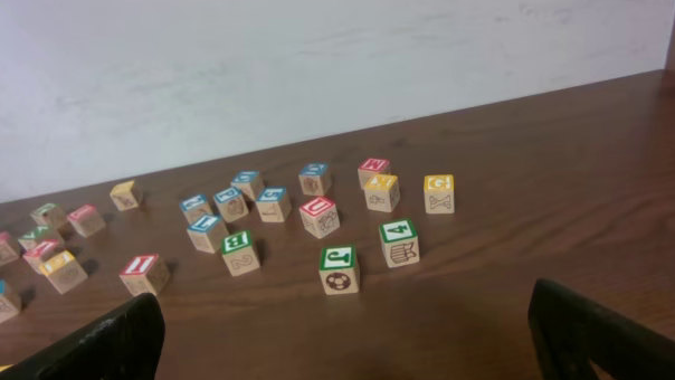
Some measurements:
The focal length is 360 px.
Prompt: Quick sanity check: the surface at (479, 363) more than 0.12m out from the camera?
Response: Yep

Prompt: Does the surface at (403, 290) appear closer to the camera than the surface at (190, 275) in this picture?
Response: Yep

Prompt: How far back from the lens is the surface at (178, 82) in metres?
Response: Somewhere near 0.565m.

